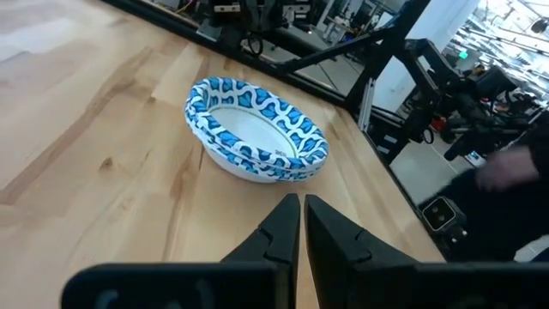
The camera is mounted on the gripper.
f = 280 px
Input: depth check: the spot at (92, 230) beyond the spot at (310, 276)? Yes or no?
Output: No
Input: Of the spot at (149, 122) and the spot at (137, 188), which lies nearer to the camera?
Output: The spot at (137, 188)
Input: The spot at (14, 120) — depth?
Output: 205 millimeters
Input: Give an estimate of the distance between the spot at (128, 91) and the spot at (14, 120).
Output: 102 millimeters
